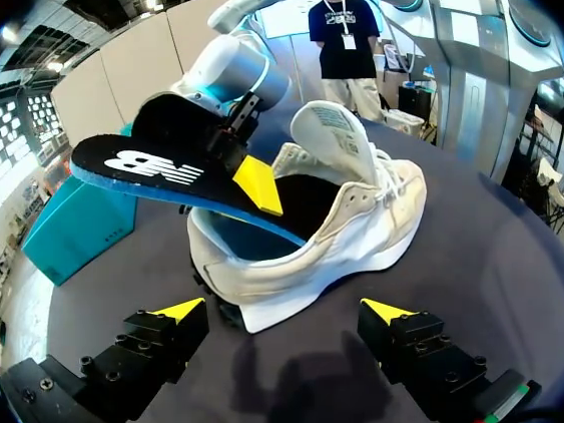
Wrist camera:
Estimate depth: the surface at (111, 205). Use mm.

296 mm

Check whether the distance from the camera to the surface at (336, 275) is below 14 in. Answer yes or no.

yes

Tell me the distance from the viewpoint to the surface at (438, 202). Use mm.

256 mm

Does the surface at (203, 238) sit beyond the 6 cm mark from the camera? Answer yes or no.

yes

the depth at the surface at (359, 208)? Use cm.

15.3 cm

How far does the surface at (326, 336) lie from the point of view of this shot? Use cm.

16.6 cm

